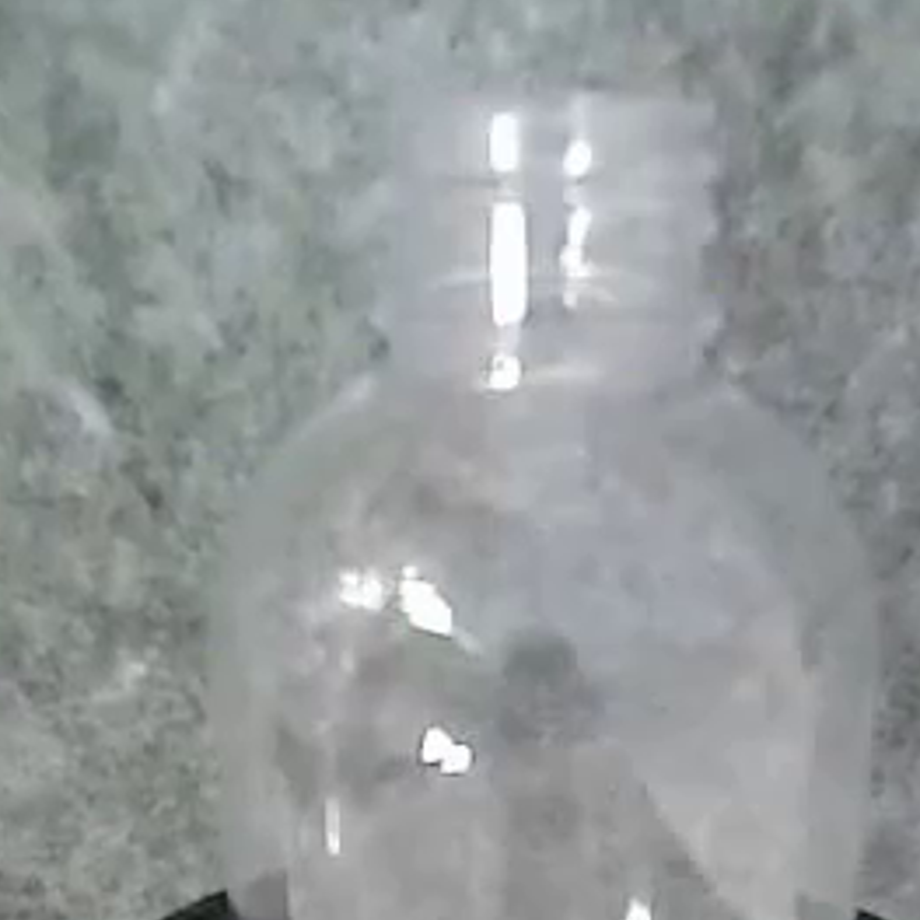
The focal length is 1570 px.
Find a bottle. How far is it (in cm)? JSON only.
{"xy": [543, 631], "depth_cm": 12.3}
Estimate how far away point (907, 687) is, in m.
0.136
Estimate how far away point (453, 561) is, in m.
0.120
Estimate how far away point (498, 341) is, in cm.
11.4
